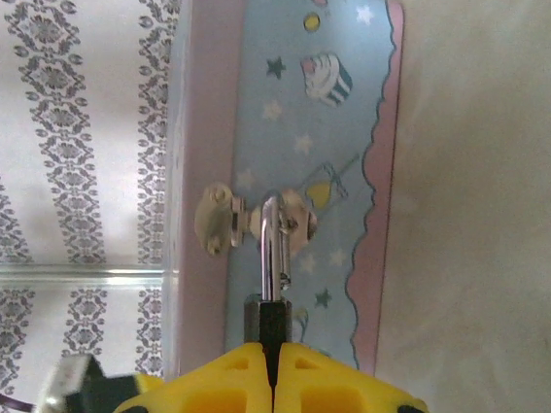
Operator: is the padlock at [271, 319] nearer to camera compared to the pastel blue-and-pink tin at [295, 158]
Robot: yes
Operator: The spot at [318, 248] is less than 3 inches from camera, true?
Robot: no
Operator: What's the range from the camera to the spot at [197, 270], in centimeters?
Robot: 11.9 centimeters
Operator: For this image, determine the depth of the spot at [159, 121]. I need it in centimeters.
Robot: 52.4 centimeters
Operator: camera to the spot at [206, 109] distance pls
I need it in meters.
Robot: 0.117 meters
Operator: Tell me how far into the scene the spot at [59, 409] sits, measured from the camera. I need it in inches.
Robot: 10.2 inches
